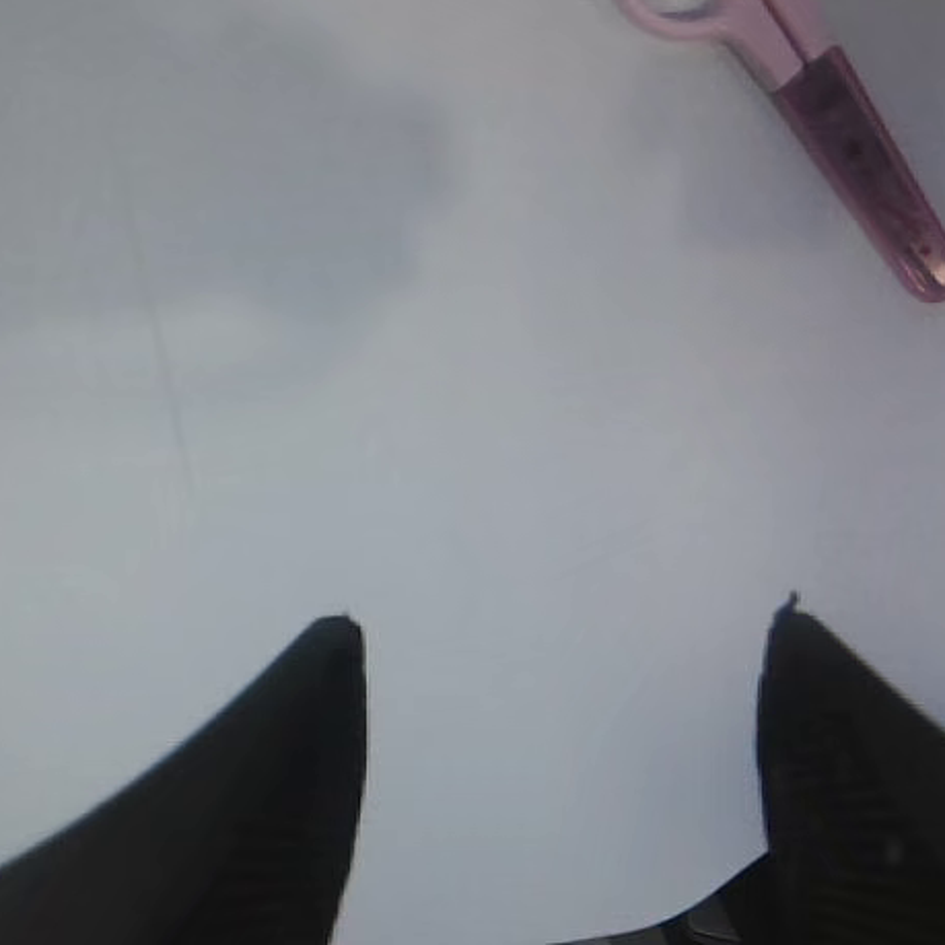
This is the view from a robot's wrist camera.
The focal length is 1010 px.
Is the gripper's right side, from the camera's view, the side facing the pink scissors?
yes
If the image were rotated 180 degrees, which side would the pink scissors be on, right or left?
left
